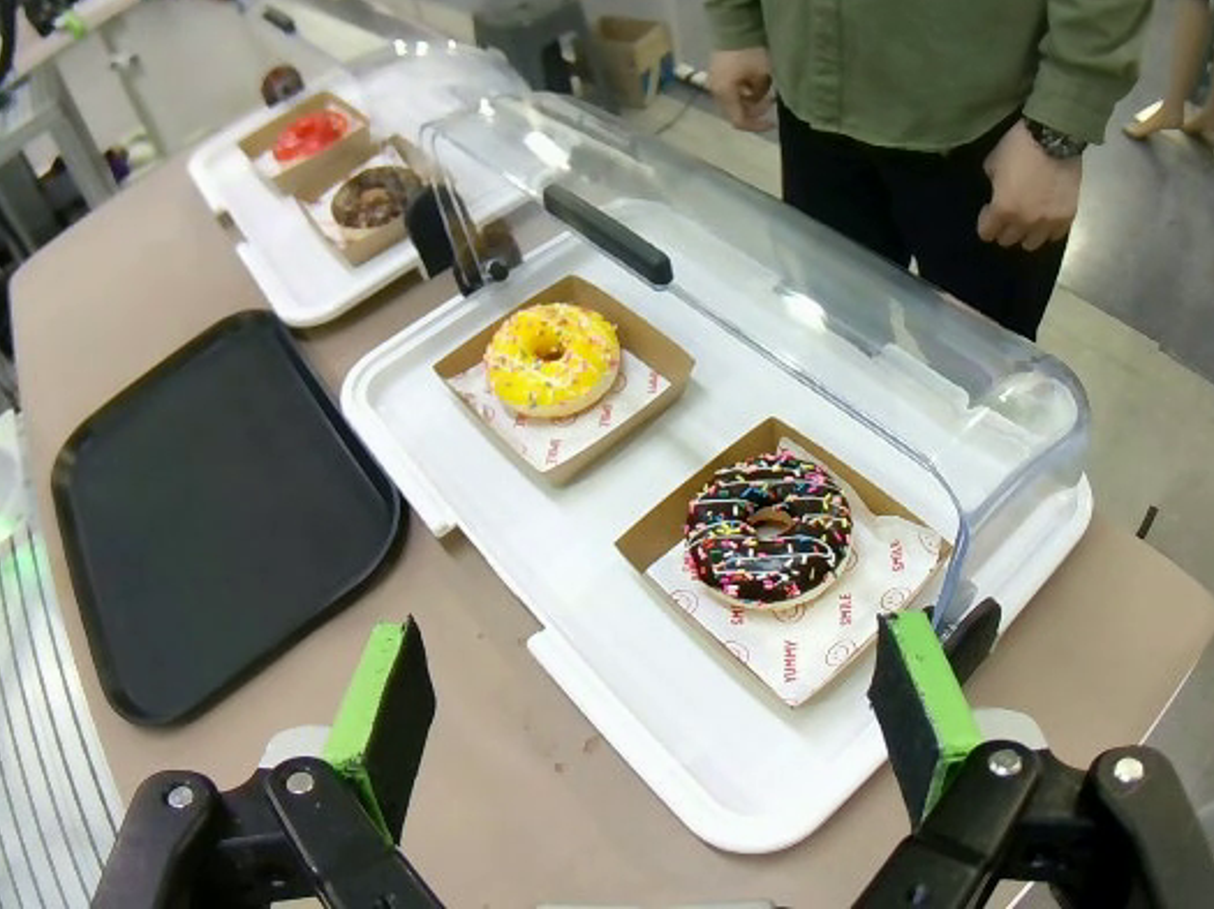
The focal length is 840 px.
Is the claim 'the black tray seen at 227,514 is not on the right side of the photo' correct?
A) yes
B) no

A)

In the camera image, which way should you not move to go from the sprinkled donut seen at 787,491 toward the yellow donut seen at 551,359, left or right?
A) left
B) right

B)

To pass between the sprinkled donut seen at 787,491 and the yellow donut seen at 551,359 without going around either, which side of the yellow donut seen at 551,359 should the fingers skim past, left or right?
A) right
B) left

A)

